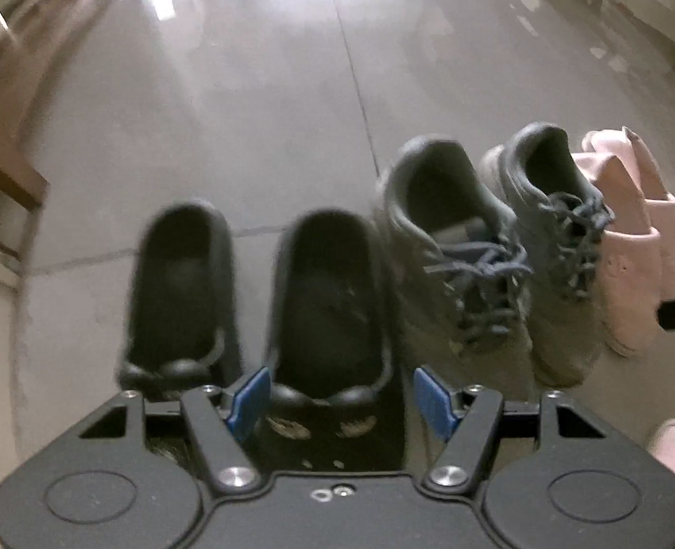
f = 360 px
The spot at (221, 468) has a depth from the camera of 0.062 metres.
Taking depth into account, the spot at (139, 87) and the spot at (221, 468) are 0.490 metres apart.
The depth of the spot at (253, 43) is 0.402 metres.
The camera's distance to the spot at (139, 87) comes out to 0.376 metres.
The camera is separated from the spot at (44, 213) by 0.318 metres.
In this image, the depth of the spot at (403, 195) is roughly 0.250 metres.
